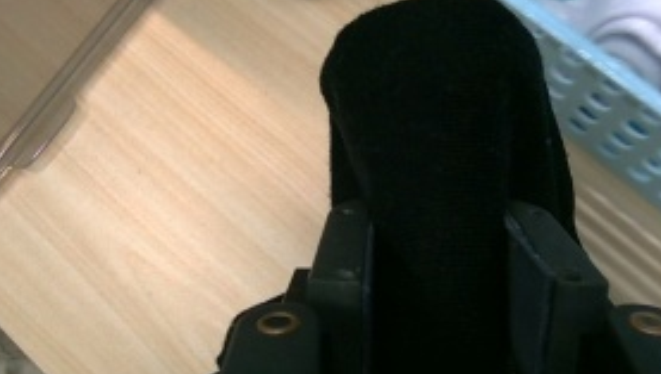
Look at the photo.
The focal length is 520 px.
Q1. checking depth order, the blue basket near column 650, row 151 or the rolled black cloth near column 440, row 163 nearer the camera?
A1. The rolled black cloth.

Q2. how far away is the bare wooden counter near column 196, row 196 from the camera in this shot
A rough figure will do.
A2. 25 centimeters.

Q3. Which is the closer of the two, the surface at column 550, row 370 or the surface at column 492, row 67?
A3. The surface at column 550, row 370.

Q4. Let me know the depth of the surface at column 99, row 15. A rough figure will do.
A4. 27 centimeters.

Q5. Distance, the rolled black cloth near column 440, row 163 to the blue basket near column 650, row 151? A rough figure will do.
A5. 12 centimeters.

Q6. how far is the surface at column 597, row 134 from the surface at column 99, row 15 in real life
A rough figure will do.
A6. 24 centimeters.

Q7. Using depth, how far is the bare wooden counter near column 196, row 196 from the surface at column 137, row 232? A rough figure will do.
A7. 3 centimeters.

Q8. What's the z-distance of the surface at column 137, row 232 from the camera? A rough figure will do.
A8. 25 centimeters.

